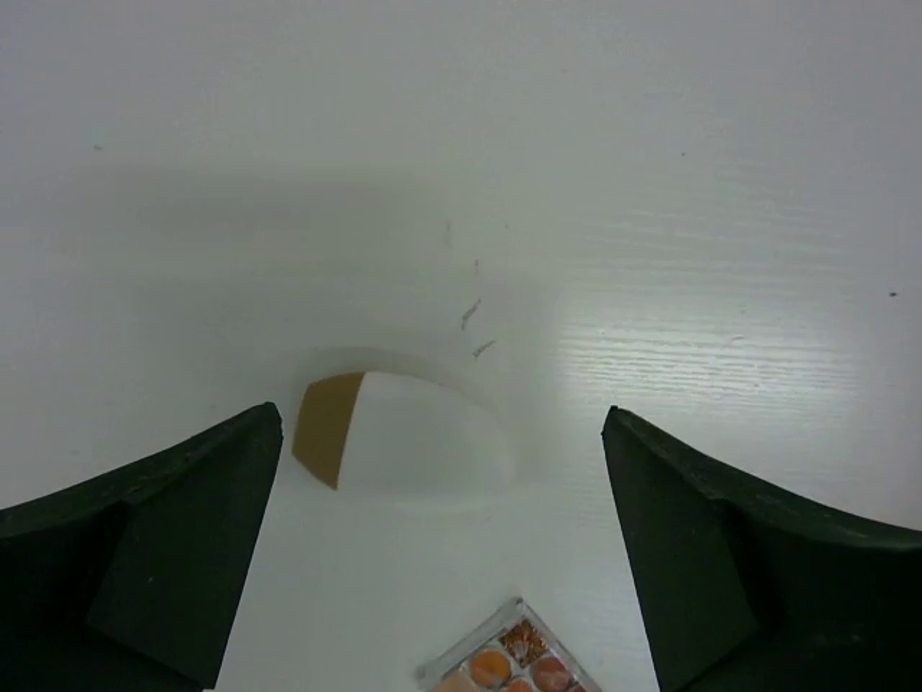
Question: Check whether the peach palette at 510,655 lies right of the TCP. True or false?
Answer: True.

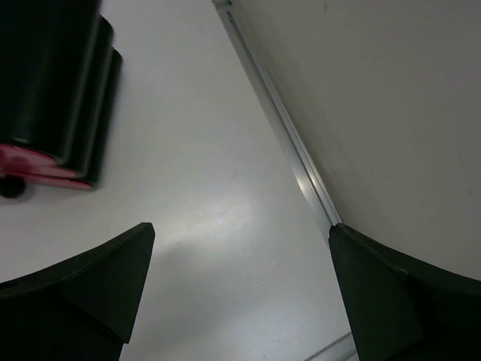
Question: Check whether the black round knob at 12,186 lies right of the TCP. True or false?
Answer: False.

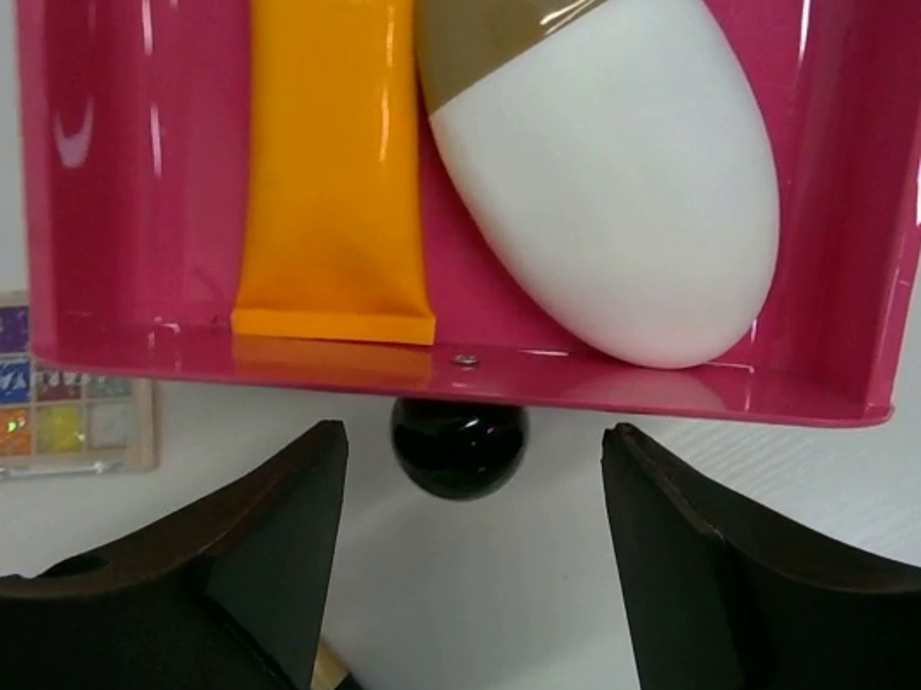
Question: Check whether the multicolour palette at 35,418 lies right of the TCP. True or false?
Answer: False.

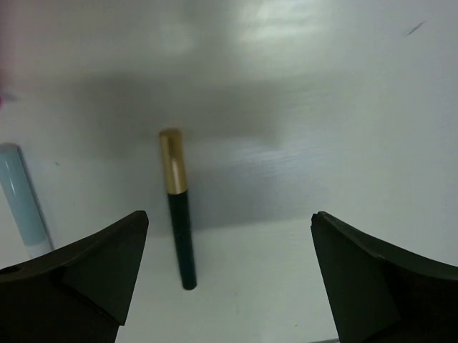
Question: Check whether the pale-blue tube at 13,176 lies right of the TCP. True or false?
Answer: False.

